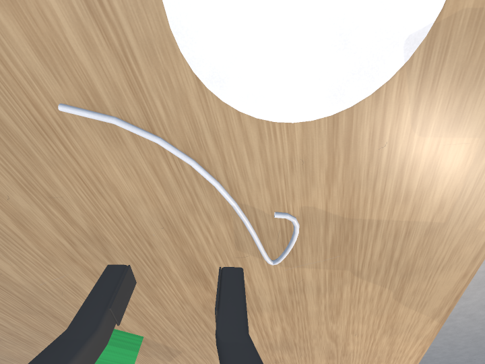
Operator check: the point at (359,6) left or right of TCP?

right

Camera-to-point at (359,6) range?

3.5 in

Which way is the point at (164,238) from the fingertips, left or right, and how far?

left by 1.3 in

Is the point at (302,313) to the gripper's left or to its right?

right

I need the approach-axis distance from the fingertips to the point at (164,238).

2.7 in

